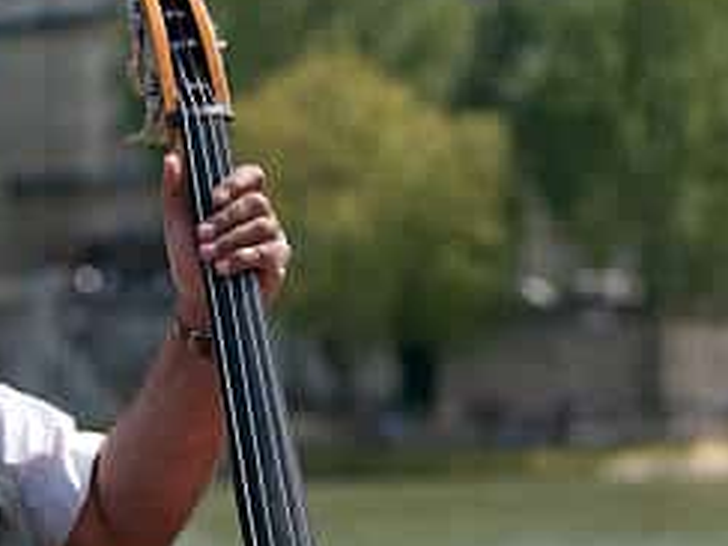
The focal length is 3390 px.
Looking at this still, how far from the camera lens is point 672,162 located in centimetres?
3714

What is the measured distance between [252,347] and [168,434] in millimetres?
222

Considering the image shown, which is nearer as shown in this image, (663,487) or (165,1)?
(165,1)

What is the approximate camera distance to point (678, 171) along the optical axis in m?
37.2

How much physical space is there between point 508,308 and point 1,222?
20.0m

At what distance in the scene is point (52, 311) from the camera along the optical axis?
46501 millimetres

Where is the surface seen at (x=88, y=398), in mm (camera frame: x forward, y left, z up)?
(44836, 3656, -1660)

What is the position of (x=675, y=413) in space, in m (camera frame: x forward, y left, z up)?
(38.54, -3.54, -1.59)

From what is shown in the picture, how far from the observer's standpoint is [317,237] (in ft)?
119

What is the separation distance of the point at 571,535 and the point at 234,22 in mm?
14154

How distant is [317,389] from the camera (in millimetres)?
40886

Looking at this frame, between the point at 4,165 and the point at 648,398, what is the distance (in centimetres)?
2141

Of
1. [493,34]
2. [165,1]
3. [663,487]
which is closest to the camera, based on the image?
[165,1]

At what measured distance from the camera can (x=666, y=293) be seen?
38.2 m

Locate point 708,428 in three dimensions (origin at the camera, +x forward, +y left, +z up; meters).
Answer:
(37.63, -3.82, -1.72)

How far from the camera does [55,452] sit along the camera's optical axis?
2567 millimetres

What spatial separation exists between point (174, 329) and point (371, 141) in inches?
1338

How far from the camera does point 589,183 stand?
123 ft

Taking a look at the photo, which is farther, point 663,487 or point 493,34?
point 493,34

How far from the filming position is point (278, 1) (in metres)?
40.7

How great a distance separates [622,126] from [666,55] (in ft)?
3.85

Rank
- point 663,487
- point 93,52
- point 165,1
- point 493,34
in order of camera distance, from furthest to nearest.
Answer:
point 93,52 → point 493,34 → point 663,487 → point 165,1
